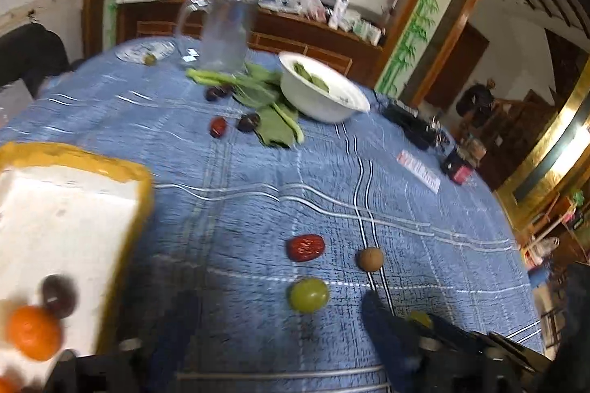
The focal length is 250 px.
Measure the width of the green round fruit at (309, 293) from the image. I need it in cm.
My estimate is 2.7 cm.
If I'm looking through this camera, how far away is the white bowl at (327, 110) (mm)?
I'd estimate 303 mm.
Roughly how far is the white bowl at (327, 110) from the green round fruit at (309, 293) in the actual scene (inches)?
Somewhere around 9.7 in.
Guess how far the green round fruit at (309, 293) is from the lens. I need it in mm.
About 161 mm from the camera.
